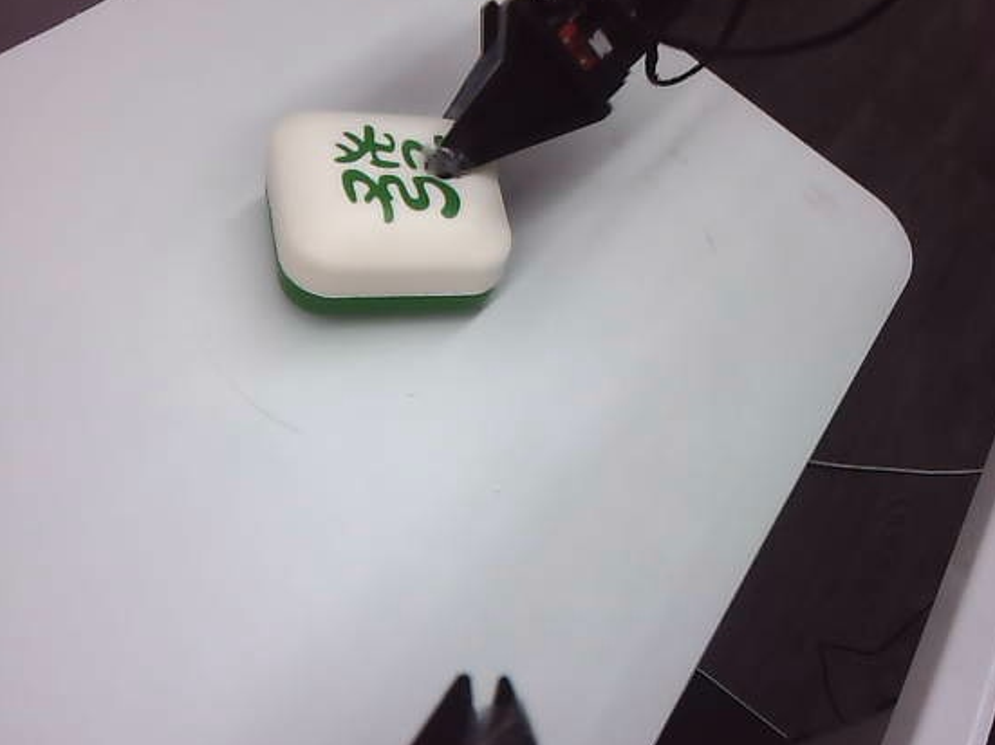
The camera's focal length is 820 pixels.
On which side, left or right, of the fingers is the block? Left.
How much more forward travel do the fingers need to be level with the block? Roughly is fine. Roughly 277 mm.
